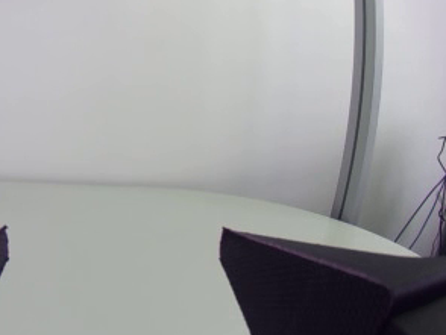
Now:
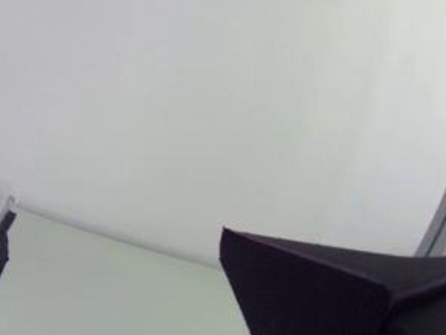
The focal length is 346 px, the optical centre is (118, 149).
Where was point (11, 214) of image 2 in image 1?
out of view
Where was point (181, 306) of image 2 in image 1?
[136, 212]
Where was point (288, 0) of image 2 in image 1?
out of view
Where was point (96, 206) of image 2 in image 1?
[44, 157]
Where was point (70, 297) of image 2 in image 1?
[31, 221]
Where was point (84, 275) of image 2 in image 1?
[41, 206]
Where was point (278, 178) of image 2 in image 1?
[196, 88]
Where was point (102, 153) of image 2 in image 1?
[36, 107]
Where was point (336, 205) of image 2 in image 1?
[261, 101]
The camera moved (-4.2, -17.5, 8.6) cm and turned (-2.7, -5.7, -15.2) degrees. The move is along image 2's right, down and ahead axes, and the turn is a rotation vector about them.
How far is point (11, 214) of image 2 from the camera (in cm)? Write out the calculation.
Same point in image 1: out of view, so can't triangulate
Depth: about 40.2 cm
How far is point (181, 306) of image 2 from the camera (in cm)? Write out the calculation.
Same point in image 1: (136, 212)
Lens distortion: too large to triangulate
Depth: about 55.9 cm
